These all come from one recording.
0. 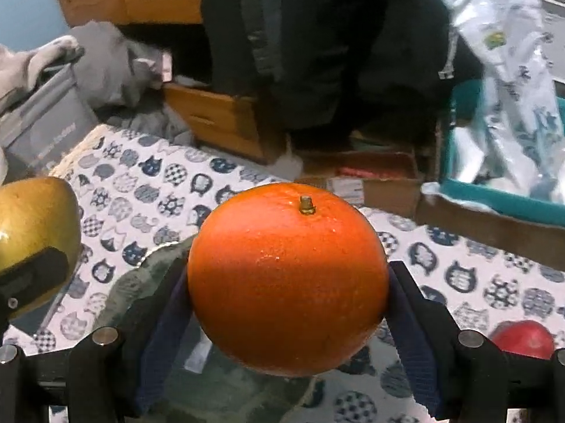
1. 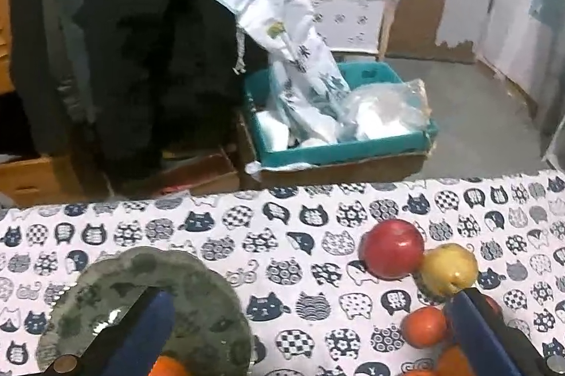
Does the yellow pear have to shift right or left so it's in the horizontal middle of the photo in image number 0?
right
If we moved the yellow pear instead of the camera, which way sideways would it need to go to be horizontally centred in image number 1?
left
